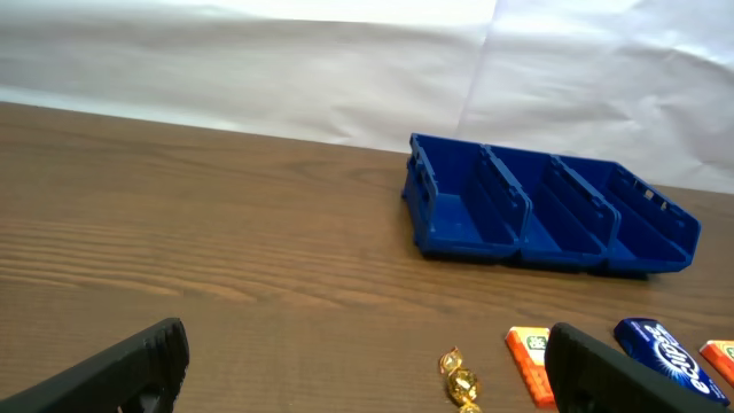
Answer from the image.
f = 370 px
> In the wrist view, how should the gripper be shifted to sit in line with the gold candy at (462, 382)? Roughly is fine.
0.07 metres right, 0.16 metres down
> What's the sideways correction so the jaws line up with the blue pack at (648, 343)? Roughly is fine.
0.23 metres right
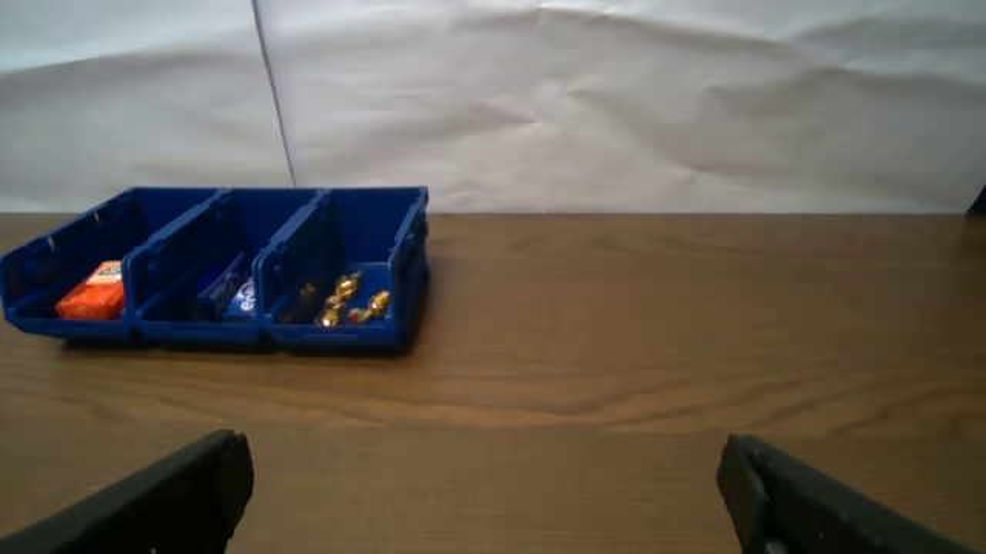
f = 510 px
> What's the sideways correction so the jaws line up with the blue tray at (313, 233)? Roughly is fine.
0.15 metres left
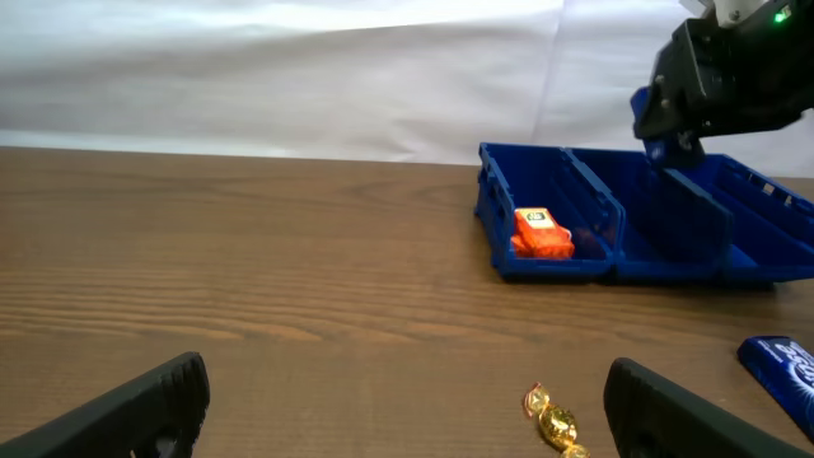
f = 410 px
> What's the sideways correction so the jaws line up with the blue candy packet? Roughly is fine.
0.26 metres right
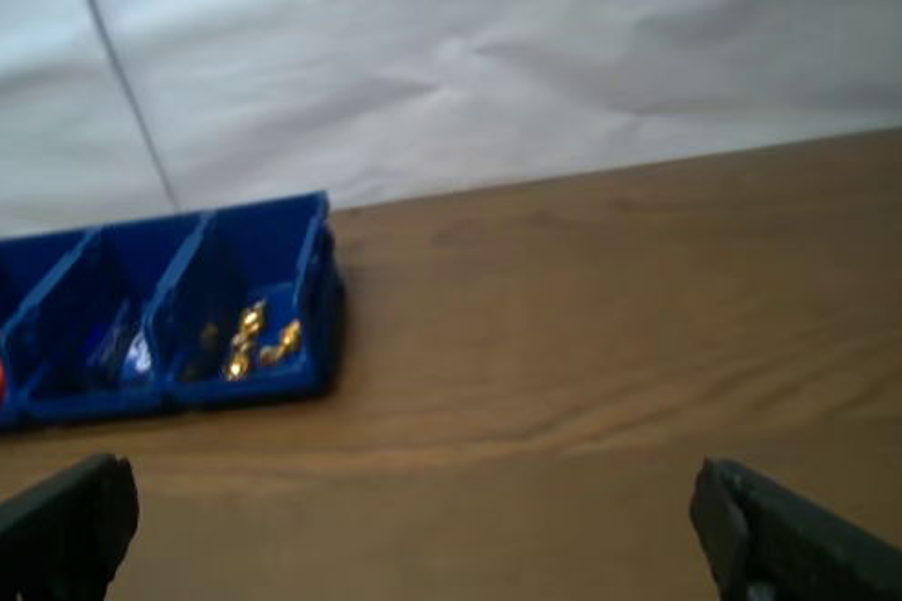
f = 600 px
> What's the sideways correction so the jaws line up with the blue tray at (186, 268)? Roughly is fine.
0.16 metres left
